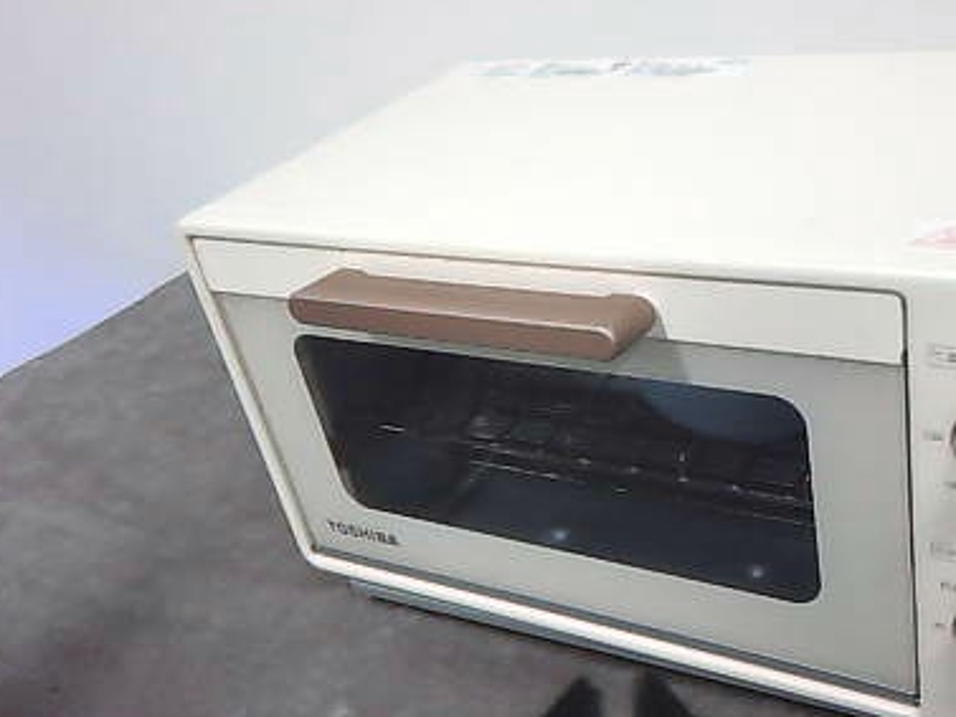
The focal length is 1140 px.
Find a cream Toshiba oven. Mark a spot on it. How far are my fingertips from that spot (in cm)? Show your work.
Where the fingertips would meet: pixel (620, 711), depth: about 12.3 cm
Cream Toshiba oven: pixel (779, 376), depth: about 35.3 cm
Ahead = object depth - fingertip depth = 35.3 - 12.3 = 23.0 cm
Right of the fingertips: about 5.1 cm
Down from the fingertips: about -4.9 cm
Total distance = sqrt(ahead^2 + right^2 + down^2) = sqrt(23.0^2 + 5.1^2 + (-4.9)^2) = 24.1 cm
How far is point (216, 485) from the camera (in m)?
0.67
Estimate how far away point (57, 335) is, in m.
1.28
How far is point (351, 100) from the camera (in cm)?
91.1
